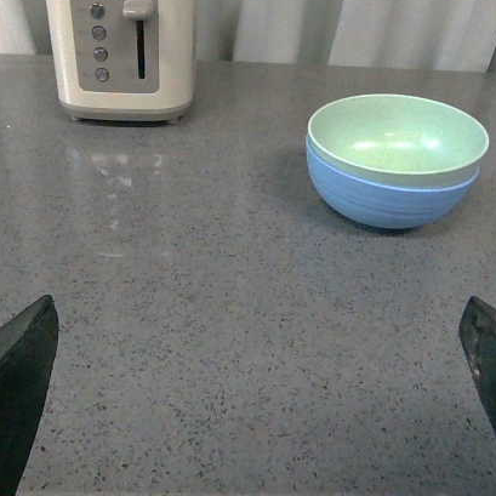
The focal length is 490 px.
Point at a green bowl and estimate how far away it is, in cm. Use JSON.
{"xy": [388, 138], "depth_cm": 44.4}
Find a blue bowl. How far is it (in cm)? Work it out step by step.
Pixel: (372, 204)
Endpoints: (311, 177), (456, 202)
Span in the image = √((456 - 311)² + (202 - 177)²) = 147 px
Real span ≈ 10.9 cm
Depth = focal length · real span / span in the image = 490 · 10.9 / 147 = 36.3 cm
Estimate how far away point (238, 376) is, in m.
0.265
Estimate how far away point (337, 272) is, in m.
0.343
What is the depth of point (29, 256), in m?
0.346
